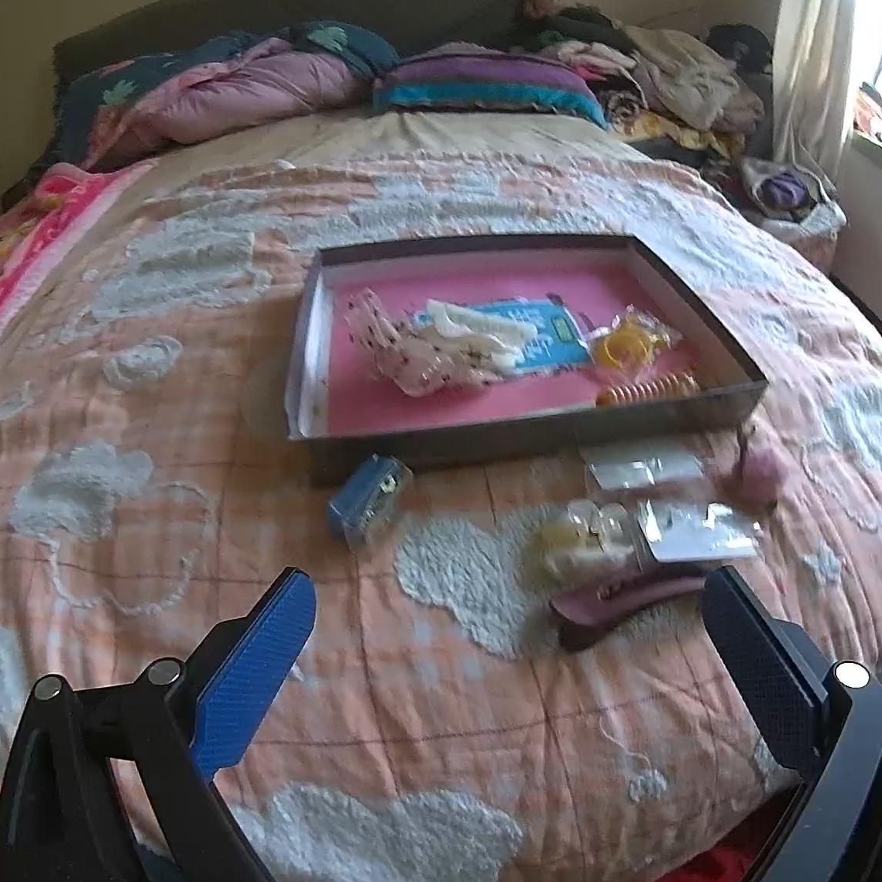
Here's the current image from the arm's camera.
Operator: Which way, right or left, is the correct direction to pan the camera to centre the earring card at pixel (701, 535)?
Robot: Right.
Operator: If this photo were turned upside down, would the pink pom-pom show up to the right or left of the dark red hair clip?
Robot: Left.
Operator: To crop away whatever lies beyond the pink pom-pom, on the side opposite the dark red hair clip, which edge of the image would you trim, right or left?
Robot: Right.
Operator: Using top-left origin pixel coordinates, which of the dark red hair clip or the pink pom-pom has the maximum vertical coordinate?
Robot: The dark red hair clip.
Operator: If the left and right halves of the photo were swapped, would the earring card at pixel (701, 535) end up in the left half?
Robot: Yes.
